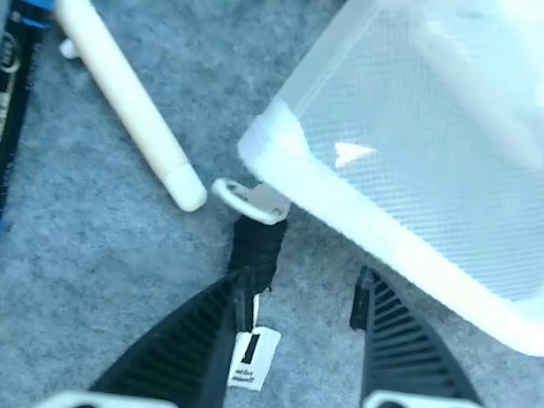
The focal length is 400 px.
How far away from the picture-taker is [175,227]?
15.0cm

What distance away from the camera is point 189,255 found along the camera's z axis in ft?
0.499

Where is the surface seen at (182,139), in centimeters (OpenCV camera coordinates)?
(-3.2, -2.3, 14.4)

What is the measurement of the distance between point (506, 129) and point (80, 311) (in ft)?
0.562

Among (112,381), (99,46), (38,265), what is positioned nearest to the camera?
(112,381)

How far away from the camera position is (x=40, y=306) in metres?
0.159

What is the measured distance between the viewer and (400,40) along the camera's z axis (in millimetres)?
133

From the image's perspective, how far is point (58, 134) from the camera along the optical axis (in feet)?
0.478

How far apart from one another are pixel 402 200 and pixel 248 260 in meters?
0.060

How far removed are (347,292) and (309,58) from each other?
87mm

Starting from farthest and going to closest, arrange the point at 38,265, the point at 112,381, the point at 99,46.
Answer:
the point at 38,265, the point at 99,46, the point at 112,381

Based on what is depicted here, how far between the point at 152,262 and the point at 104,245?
0.061ft

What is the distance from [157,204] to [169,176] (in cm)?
1.6

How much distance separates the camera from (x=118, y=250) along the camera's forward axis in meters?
0.153

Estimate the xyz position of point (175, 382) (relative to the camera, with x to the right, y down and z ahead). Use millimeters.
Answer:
(-20, 36, 82)

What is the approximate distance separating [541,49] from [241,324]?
133mm

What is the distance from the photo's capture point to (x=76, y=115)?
14.4 cm

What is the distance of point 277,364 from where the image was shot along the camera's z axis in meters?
0.161

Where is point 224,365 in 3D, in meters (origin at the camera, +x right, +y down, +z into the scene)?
(-0.012, 0.041, 0.102)

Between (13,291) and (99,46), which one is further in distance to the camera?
(13,291)

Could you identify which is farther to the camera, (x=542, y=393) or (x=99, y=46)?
(x=542, y=393)

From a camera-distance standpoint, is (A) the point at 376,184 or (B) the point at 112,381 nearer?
(B) the point at 112,381

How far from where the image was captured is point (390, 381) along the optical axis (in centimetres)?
8.0
